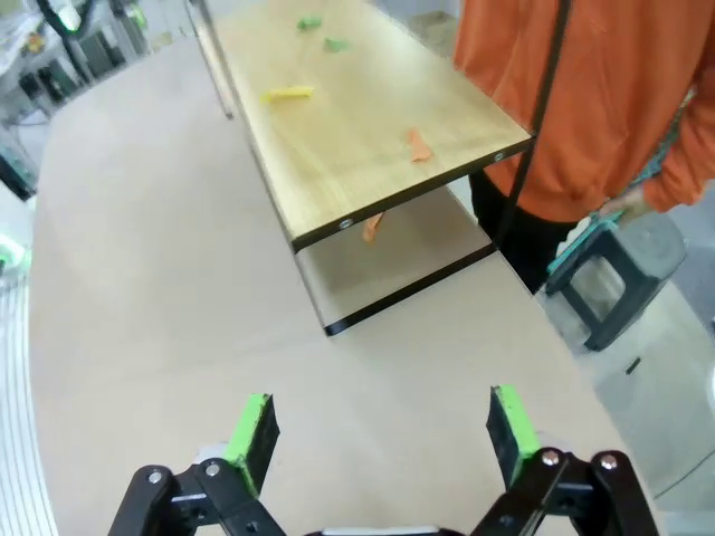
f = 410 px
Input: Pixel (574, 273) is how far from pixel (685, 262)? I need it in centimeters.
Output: About 52.8 cm.
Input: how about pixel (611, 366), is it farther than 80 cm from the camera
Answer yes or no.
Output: Yes.
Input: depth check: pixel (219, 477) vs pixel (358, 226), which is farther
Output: Pixel (358, 226).
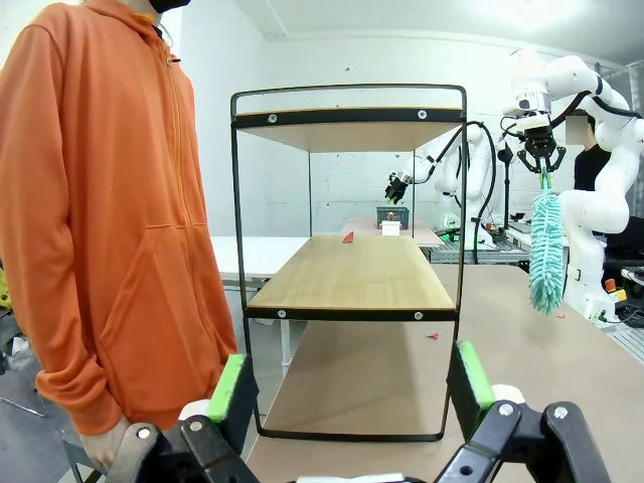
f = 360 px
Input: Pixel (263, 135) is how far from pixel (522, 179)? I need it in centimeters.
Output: About 366.3 cm.
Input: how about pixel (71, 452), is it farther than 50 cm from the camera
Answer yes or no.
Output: Yes.
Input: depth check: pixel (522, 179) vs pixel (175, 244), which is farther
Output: Pixel (522, 179).
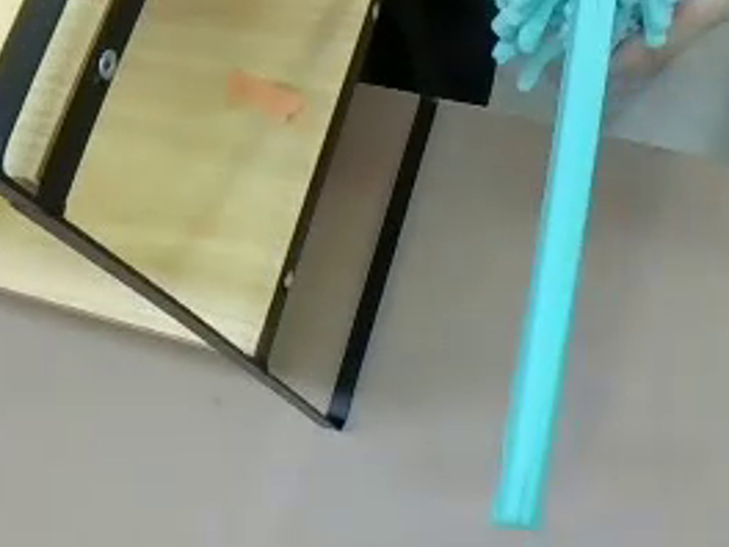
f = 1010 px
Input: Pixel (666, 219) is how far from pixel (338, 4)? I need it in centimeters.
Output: About 22.1 cm.
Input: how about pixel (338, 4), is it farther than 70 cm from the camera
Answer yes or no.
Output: No.
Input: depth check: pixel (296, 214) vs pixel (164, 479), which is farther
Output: Pixel (164, 479).
